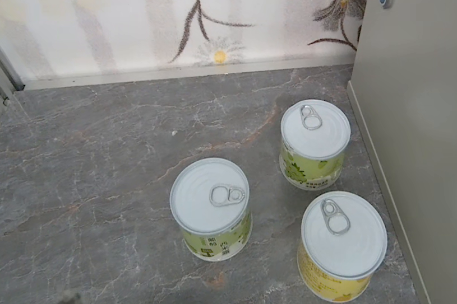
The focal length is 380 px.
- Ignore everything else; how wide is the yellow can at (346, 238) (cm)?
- Probably around 7.2 centimeters.
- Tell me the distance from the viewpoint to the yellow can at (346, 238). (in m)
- 0.329 meters from the camera.
